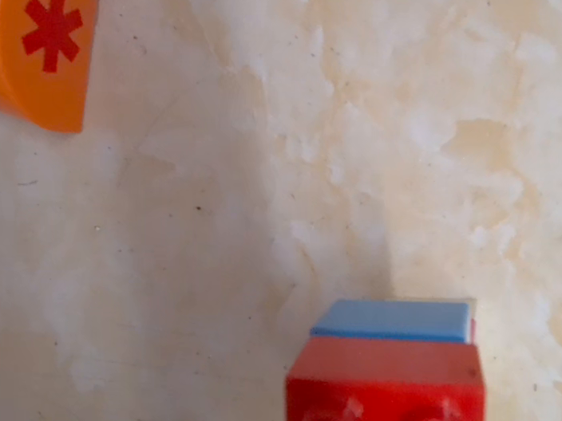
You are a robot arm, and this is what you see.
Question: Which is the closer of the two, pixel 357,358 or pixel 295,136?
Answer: pixel 357,358

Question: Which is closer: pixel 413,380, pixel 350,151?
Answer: pixel 413,380

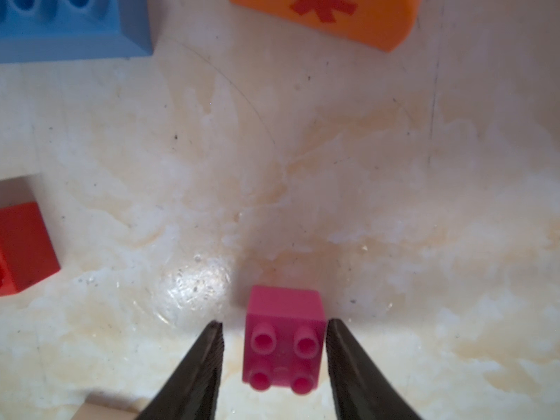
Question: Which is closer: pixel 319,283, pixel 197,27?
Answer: pixel 197,27

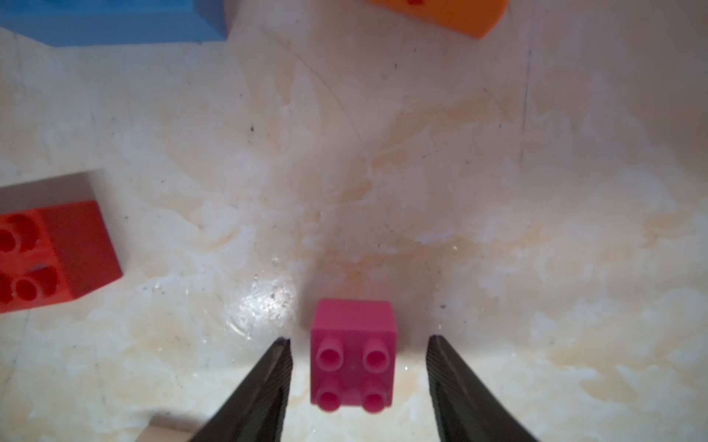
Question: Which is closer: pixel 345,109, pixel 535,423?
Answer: pixel 345,109

